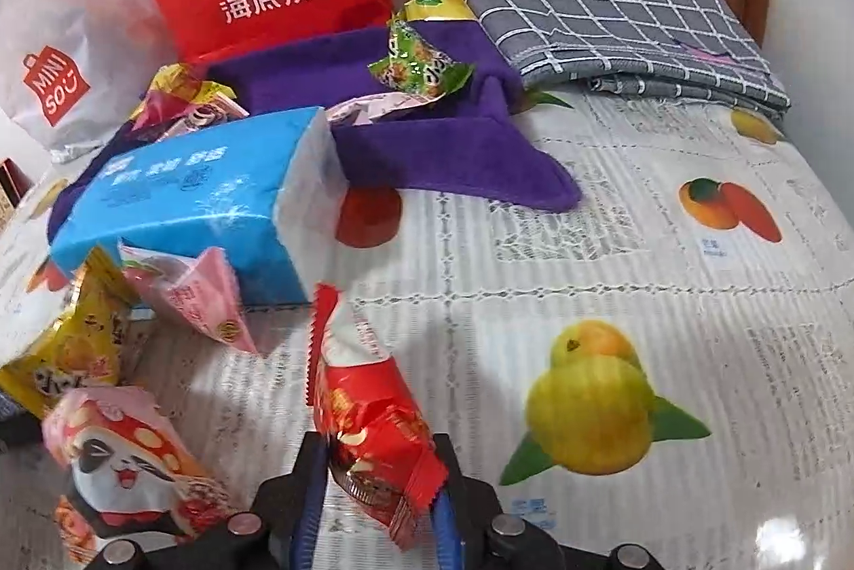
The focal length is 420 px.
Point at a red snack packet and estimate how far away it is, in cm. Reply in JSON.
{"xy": [385, 460], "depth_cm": 10.1}
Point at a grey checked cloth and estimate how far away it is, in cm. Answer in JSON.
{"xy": [622, 19], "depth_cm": 25.6}
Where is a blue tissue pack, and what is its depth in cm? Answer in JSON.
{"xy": [256, 188], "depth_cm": 15.3}
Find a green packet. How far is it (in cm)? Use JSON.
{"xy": [415, 68], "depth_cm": 24.9}
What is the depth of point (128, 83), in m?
0.34
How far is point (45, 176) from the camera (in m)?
0.42
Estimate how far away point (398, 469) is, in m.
0.10
